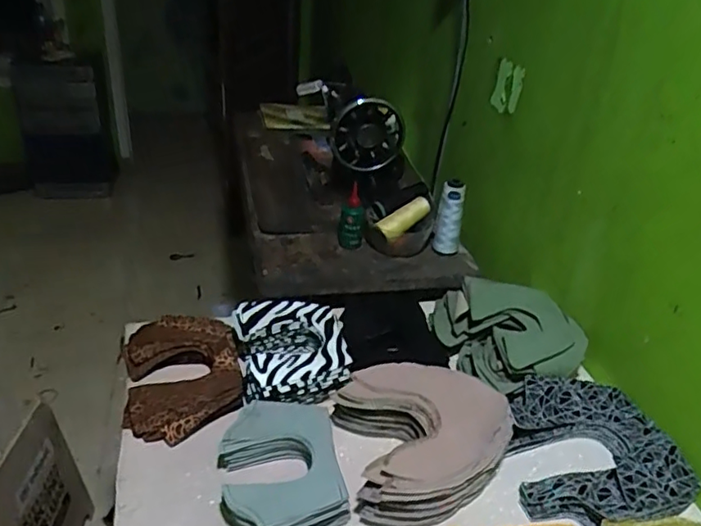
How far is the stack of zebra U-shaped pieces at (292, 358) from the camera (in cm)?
76.3
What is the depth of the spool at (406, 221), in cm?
104.6
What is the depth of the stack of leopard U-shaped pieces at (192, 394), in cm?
73.6
